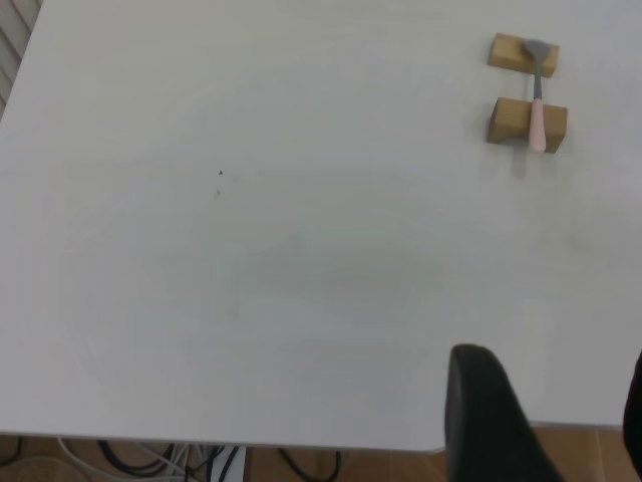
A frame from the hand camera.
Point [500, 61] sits 23 in from the camera.
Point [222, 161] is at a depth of 21 in.
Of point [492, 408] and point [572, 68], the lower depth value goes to point [492, 408].
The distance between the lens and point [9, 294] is 19 in.
